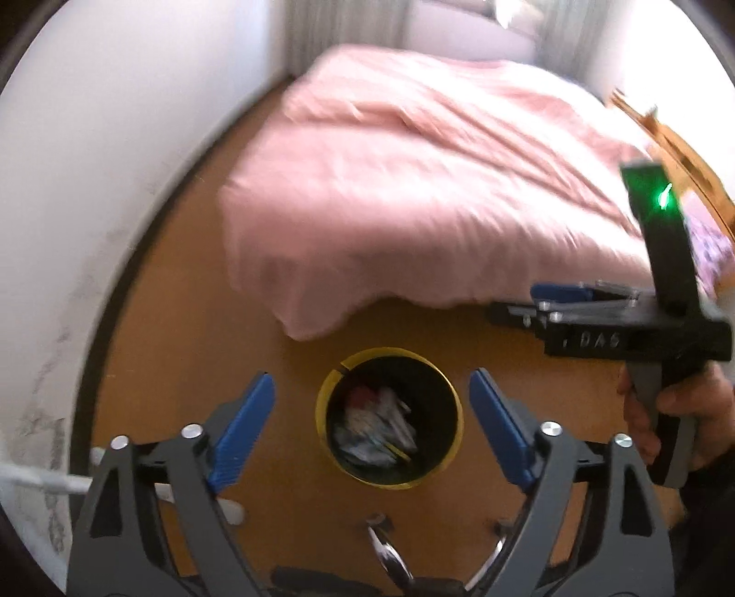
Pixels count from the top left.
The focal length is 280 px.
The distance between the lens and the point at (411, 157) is 571 mm.
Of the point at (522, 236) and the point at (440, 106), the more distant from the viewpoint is the point at (440, 106).
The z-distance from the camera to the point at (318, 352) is 761 mm.
